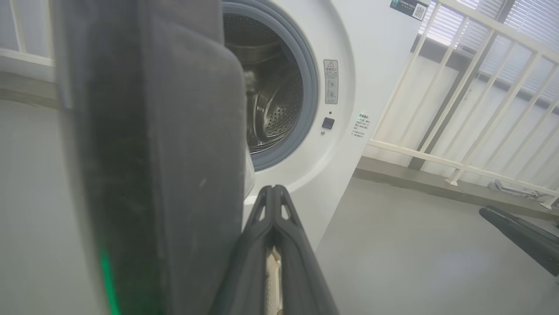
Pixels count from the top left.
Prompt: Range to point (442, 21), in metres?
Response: 1.146 metres.

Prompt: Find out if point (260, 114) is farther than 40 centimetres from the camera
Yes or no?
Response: Yes.

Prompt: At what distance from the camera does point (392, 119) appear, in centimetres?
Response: 141.1 centimetres.

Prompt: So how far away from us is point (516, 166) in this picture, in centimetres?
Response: 157.3 centimetres.

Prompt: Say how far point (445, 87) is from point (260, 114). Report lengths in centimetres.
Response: 129.5 centimetres.

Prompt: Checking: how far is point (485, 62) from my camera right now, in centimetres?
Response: 125.0 centimetres.

